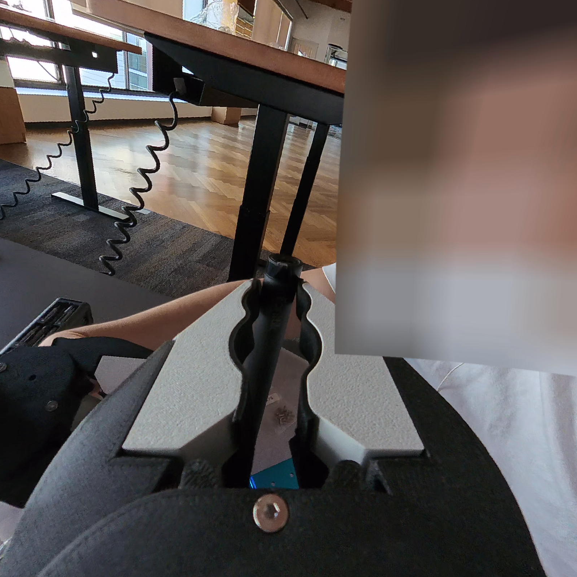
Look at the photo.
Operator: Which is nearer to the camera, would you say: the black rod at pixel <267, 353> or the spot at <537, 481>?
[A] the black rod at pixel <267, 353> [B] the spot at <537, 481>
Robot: [A]
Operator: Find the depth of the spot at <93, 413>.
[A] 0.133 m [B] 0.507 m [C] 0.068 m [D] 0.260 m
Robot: [C]
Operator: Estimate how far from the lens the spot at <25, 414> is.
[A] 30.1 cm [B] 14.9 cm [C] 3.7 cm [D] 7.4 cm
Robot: [B]
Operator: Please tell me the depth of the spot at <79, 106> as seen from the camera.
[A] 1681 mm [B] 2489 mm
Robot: [A]
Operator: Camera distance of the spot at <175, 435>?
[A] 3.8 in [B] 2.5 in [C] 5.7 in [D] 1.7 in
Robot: [B]
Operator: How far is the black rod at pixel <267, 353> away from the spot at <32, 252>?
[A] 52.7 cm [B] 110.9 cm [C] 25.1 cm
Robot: [A]
